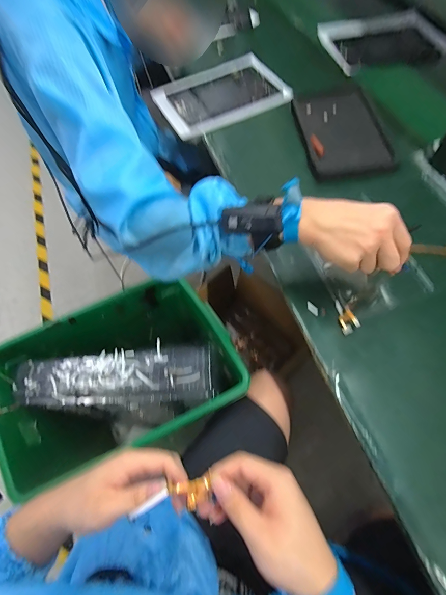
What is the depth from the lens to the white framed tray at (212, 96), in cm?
70.7
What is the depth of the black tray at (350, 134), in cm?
59.8
